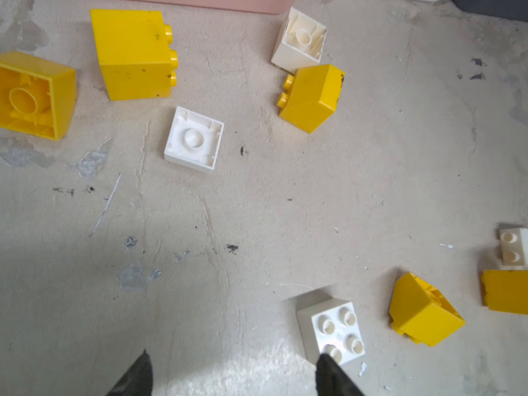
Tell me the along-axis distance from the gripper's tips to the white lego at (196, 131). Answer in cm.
10.8 cm along the approach axis.
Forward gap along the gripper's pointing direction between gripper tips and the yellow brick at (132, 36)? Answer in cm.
Estimated 10.9 cm.
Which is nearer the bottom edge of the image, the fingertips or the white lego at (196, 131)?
The fingertips are nearer the bottom of the image than the white lego at (196, 131).
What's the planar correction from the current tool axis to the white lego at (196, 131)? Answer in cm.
To center the white lego at (196, 131) on the tool axis, the gripper moves 2.2 cm to the left and 6.1 cm up.
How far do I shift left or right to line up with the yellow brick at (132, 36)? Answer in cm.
Approximately 5.4 cm to the left.
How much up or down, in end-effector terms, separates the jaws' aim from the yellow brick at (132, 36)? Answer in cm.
10.9 cm up.
